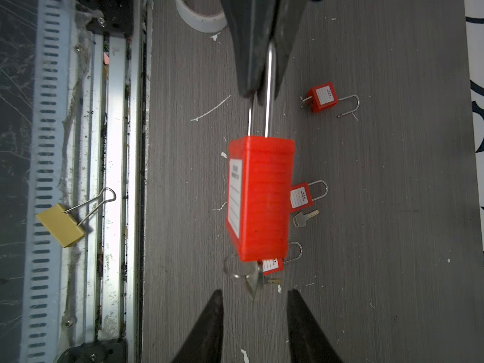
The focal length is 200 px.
**Question:** To open up the sideways distance to the key at (299, 221), should the arm shift left or right as seen by the wrist camera?
**Answer:** left

**Question:** If the wrist camera were remounted upside down, on which side of the key at (299, 221) would the gripper show up in its photos, left or right?
**Answer:** right

**Question:** Hit the yellow binder clip at (55, 218) sideways toward the nearest side edge of the frame. Which way is that, right or left?
**Answer:** left

